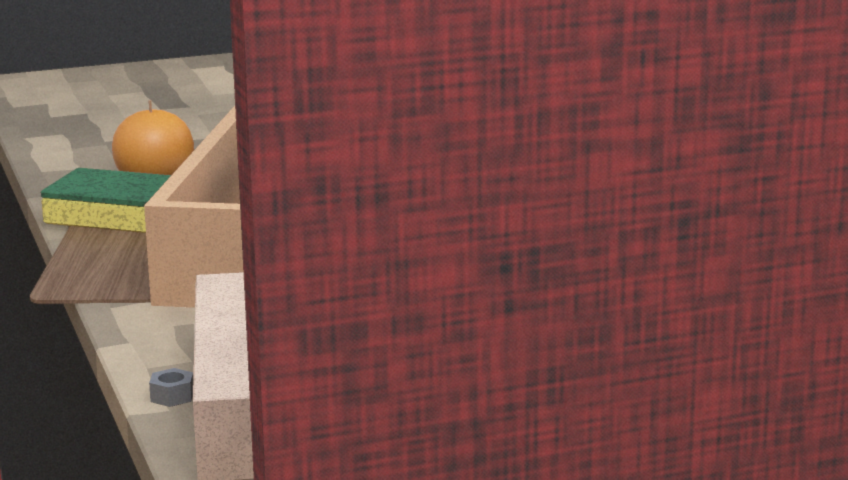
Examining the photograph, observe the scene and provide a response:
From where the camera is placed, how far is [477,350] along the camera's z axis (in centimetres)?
70.6

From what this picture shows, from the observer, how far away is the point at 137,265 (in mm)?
1340

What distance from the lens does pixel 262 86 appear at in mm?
641

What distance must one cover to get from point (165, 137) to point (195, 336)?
0.431m

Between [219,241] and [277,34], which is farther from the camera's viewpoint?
[219,241]

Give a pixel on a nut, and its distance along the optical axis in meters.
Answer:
[171, 387], 1.109 meters

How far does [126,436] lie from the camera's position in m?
1.113

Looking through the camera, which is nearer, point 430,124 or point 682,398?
point 430,124

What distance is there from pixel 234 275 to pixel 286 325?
51.2 centimetres

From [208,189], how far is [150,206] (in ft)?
0.417

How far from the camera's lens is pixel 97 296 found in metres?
1.282

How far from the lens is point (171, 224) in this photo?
1.248 metres

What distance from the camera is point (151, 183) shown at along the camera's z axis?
56.56 inches

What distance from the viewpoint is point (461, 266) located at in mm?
691

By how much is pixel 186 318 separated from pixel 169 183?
10.7 cm

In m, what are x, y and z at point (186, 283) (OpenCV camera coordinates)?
(-0.168, 0.031, 1.261)

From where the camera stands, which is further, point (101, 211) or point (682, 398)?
point (101, 211)

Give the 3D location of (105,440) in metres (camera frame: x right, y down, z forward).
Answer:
(-0.369, 0.232, 2.068)
